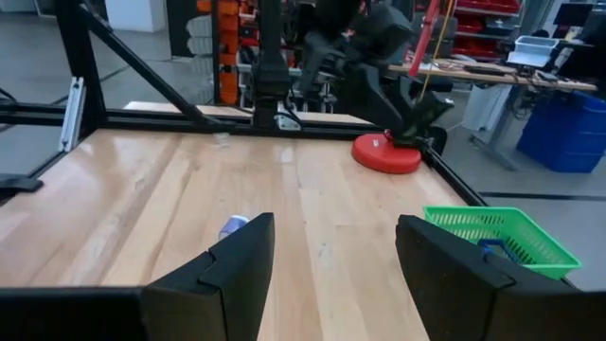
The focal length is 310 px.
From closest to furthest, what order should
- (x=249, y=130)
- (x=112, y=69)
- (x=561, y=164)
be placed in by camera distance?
(x=249, y=130) < (x=561, y=164) < (x=112, y=69)

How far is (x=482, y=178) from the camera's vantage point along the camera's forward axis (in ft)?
8.050

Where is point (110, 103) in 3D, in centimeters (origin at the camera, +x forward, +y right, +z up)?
(267.4, -171.2, 61.0)

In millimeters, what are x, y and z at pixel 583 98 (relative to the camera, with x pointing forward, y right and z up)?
(2555, 2357, 631)

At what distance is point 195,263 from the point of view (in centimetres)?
6.7

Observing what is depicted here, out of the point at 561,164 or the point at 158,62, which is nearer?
the point at 561,164

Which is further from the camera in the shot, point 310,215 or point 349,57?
point 310,215

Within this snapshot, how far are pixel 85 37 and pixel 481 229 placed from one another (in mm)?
757

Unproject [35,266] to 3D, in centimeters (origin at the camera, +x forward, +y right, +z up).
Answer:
(33.9, -30.2, -10.5)

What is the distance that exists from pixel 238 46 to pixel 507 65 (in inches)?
84.55

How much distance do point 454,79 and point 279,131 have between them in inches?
78.42

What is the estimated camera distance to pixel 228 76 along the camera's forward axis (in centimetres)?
251.1

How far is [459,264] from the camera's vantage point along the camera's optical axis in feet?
0.226

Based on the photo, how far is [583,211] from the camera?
2.159m

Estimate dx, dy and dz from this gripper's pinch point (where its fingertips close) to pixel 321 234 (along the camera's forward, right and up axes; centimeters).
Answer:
(32.8, 1.4, -6.9)

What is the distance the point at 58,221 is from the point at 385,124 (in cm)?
43.9

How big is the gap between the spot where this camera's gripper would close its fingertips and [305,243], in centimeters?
31.9

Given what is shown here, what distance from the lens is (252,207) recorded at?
47.2 centimetres

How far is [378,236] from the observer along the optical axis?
1.460 feet

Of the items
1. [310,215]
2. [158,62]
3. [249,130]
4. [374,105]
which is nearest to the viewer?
[374,105]

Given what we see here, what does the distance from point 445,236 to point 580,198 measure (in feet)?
10.092

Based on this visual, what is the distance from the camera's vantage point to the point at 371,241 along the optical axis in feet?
1.430

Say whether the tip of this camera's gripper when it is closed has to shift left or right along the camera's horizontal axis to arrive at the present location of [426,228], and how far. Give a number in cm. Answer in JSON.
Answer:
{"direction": "right", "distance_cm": 2.5}

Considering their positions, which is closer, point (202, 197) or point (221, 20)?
point (202, 197)

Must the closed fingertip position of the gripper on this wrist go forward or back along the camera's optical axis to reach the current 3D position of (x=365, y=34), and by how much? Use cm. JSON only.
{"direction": "forward", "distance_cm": 25.2}

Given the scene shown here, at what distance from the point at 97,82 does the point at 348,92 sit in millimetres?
550

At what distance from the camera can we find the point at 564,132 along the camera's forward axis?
8.495ft
